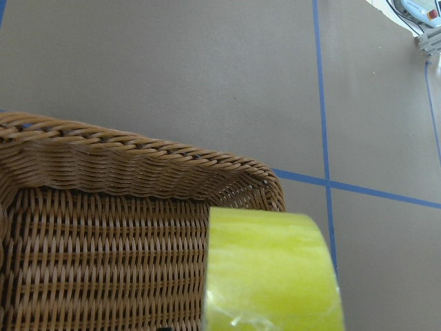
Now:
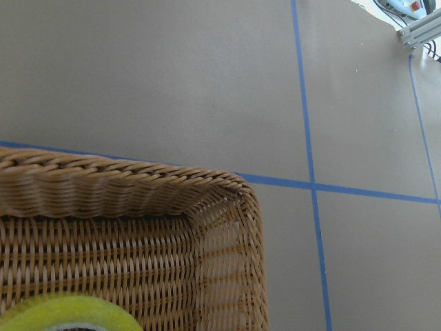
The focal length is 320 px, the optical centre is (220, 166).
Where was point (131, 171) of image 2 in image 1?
[166, 151]
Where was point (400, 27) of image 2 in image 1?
[416, 34]
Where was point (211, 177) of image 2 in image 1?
[240, 163]
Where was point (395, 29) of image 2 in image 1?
[413, 35]
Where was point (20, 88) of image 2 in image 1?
[60, 67]
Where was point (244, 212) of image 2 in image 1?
[269, 201]
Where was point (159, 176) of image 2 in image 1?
[191, 158]
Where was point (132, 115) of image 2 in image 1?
[162, 101]
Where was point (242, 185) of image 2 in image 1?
[268, 173]
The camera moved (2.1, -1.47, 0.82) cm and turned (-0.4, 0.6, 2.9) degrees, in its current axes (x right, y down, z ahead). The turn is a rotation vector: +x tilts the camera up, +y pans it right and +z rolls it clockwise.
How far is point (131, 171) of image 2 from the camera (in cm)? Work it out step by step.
Match in image 1: (166, 151)
Lens distortion: small
Without the rotation = (166, 151) rotated by (0.4, -0.6, -2.9) degrees = (162, 152)
Shift in x = 162 − 131 = 31 px
Pixels from centre = 162 − 220 = -58 px
Depth = (focal length × move right − pixels from centre × move ahead) ÷ shift = (320 × 2.1 − (-58) × 0.82) ÷ 31 = (672 − (-47.56)) ÷ 31 = 719.56 ÷ 31 = 23.2 cm
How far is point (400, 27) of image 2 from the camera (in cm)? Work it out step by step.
Match in image 1: (416, 34)
Lens distortion: small
Without the rotation = (416, 34) rotated by (0.4, -0.6, -2.9) degrees = (405, 23)
Shift in x = 405 − 400 = 5 px, too small to triangulate
Estimated depth ≈ 75.8 cm
